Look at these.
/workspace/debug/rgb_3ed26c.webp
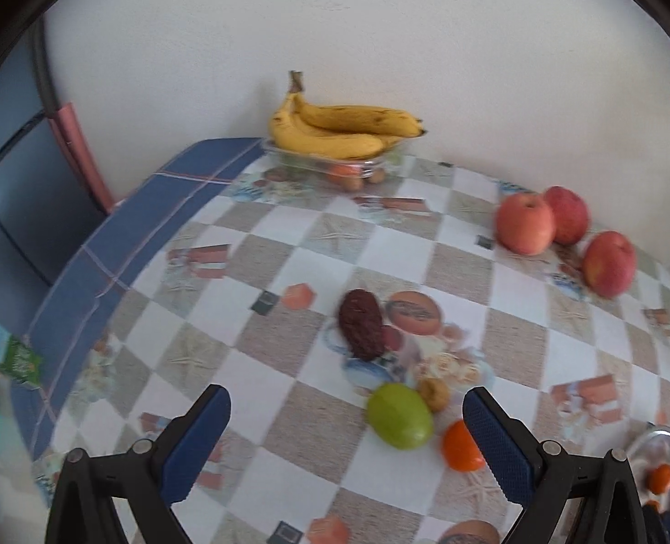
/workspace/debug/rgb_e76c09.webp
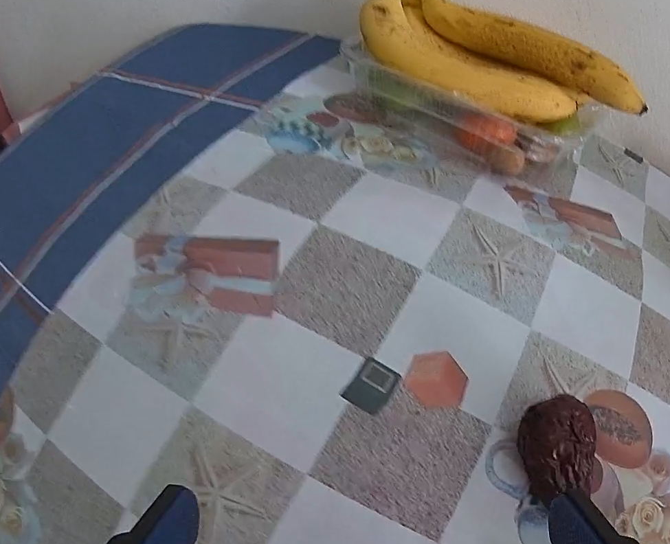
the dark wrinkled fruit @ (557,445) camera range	14.7 centimeters
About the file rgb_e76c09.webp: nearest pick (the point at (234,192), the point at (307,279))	the point at (307,279)
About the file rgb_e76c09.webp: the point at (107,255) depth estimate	24.1 centimeters
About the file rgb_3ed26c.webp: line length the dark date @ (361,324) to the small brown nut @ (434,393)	7.4 centimeters
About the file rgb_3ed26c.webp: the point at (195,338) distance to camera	23.6 centimeters
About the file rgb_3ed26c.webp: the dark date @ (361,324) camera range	20.5 centimeters
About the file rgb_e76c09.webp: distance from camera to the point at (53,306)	22.3 centimeters
